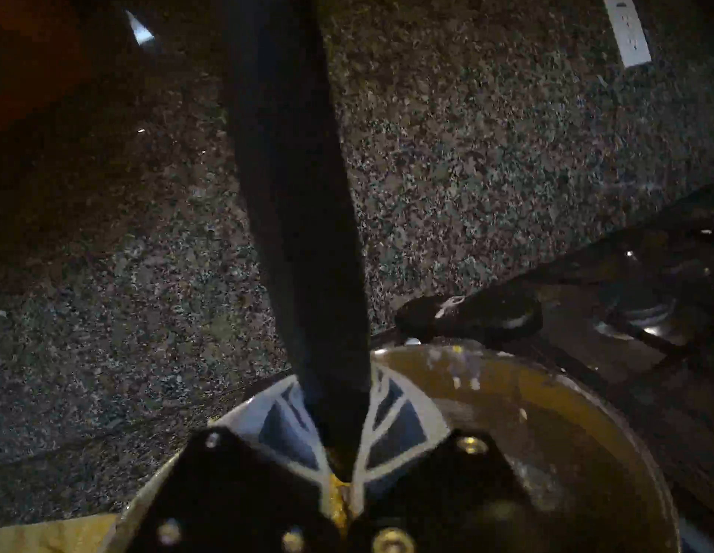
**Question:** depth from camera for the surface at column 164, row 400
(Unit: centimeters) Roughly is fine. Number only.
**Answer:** 50

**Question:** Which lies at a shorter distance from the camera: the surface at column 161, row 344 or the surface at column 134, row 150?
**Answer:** surface at column 134, row 150

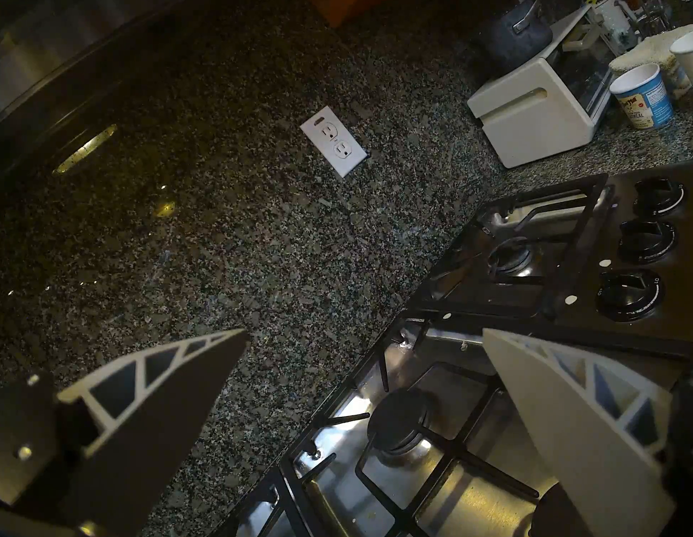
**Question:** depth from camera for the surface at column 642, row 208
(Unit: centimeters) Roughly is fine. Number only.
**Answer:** 35

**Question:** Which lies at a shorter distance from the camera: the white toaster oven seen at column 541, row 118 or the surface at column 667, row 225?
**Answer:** surface at column 667, row 225

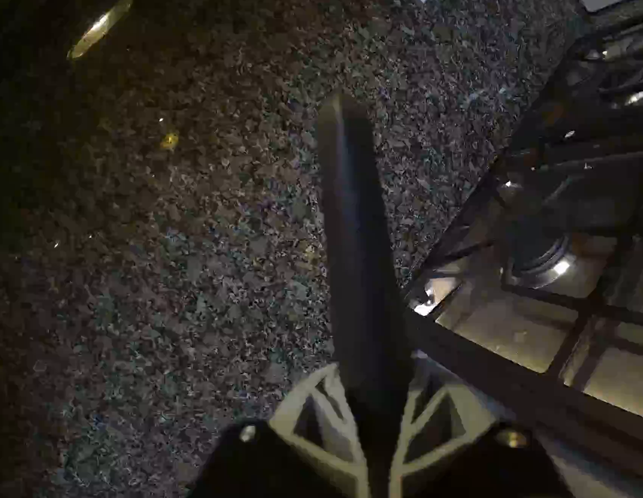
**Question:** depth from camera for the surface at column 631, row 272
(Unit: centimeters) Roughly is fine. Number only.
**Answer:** 23

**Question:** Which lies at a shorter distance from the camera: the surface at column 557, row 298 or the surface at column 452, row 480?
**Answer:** surface at column 452, row 480

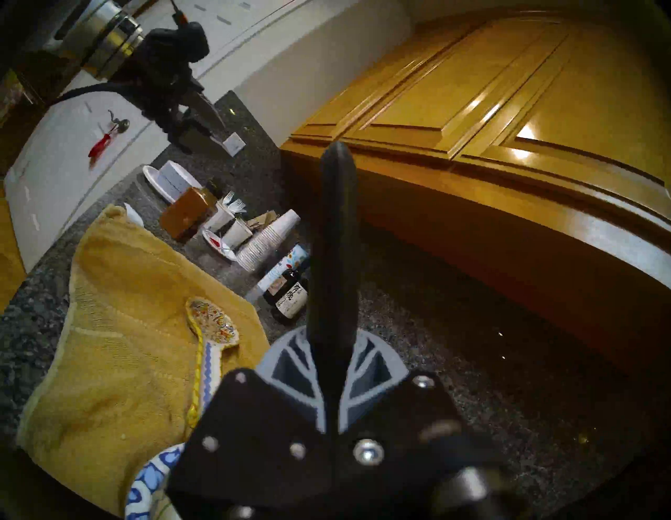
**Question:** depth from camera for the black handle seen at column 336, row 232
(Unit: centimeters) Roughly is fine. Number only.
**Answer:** 11

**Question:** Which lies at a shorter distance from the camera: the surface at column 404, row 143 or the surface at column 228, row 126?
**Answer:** surface at column 404, row 143

